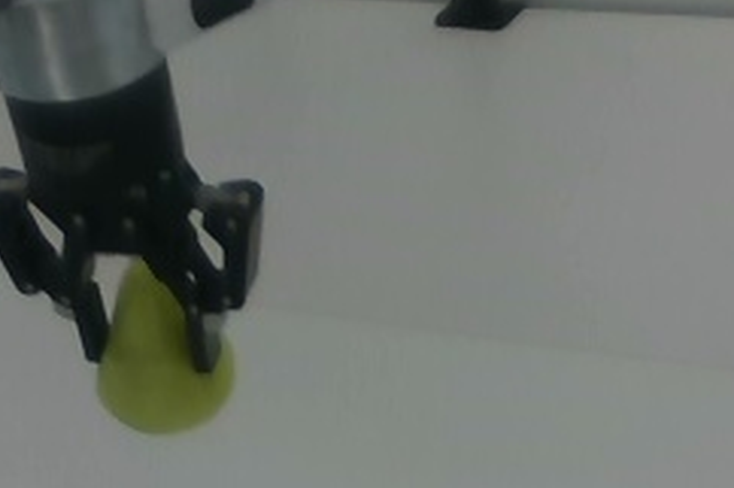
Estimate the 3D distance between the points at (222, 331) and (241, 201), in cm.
8.9
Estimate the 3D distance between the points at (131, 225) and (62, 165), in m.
0.052
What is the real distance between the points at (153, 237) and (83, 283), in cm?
7.0
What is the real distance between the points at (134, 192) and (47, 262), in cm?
8.5
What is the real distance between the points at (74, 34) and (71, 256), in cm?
14.4
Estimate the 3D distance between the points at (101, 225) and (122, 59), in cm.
11.0
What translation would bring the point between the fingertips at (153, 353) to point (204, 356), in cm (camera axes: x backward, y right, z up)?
2.3, 2.6, -0.2
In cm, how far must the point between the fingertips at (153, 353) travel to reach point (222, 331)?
4.2
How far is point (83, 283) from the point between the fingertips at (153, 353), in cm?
5.2
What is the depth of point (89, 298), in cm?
91.4
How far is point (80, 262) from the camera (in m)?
0.876
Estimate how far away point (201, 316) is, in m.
0.891
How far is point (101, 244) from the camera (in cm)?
87.2
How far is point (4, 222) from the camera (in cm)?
88.0
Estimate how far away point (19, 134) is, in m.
0.815
